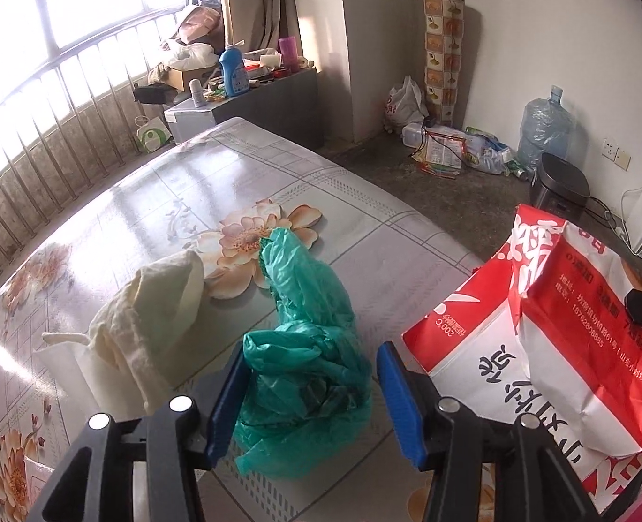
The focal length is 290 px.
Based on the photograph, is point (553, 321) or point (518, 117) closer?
point (553, 321)

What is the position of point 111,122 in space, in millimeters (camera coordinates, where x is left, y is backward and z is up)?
(1447, -1454, 1008)

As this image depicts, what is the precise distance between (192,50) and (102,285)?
1.321 meters

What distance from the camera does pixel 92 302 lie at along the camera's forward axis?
19.3 centimetres

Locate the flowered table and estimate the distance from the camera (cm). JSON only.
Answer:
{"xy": [216, 184], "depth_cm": 28.4}

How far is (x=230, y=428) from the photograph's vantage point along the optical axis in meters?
0.074

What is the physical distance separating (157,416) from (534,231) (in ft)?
0.573

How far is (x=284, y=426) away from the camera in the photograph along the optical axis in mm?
97

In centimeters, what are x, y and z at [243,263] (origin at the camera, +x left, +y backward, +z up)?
(5.6, -20.3, -0.1)

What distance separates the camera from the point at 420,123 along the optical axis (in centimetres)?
119.7

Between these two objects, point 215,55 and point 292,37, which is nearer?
point 292,37

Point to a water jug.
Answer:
(545, 123)

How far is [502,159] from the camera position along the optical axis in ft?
3.380

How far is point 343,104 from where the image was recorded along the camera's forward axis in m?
1.185

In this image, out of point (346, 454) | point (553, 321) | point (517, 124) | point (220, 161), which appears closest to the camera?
point (553, 321)

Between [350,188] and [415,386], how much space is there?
0.206m

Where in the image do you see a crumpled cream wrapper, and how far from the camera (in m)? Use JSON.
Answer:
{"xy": [146, 320], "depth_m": 0.125}

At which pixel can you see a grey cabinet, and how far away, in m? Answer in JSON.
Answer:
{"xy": [263, 104], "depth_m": 0.913}

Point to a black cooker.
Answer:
[559,189]

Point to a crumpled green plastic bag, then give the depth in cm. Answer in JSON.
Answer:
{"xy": [310, 377], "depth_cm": 9.9}

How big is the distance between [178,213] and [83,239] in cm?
14.2

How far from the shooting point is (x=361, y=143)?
1314 mm

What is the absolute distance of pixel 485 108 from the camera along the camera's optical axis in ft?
3.964
